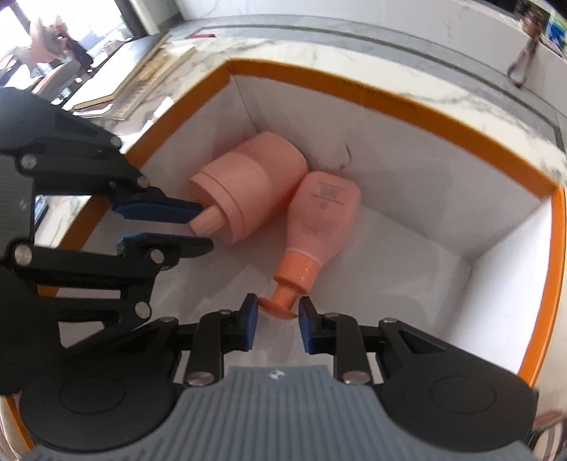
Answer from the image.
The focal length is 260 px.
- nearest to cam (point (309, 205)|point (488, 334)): point (488, 334)
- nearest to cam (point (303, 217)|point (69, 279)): point (69, 279)
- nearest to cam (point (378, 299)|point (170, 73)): point (378, 299)
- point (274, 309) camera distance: 15.9 centimeters
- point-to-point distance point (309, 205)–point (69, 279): 14.9 centimeters
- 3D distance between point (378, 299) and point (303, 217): 8.1 centimeters
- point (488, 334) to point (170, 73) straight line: 54.1 centimeters
